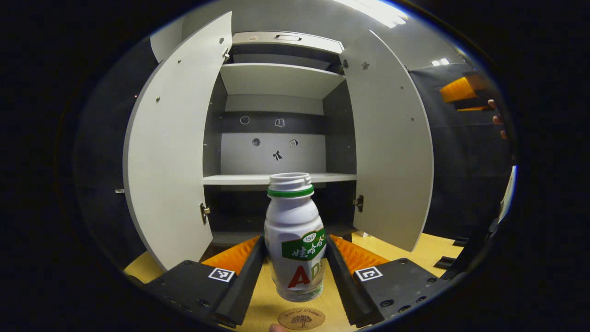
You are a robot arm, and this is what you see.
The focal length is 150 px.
i need the depth for the cabinet at (276,110)
I need it in centimetres. Digits only.
Answer:
66.8
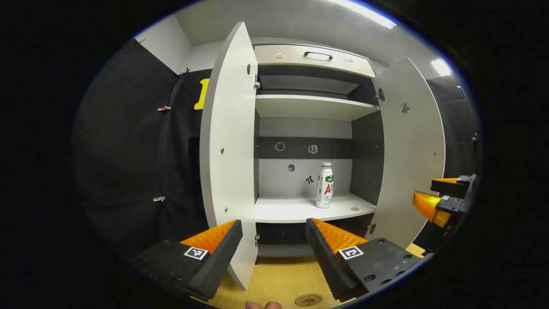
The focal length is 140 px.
i need the depth for the open cabinet at (313,107)
I need it in centimetres. Digits only.
Answer:
49.9
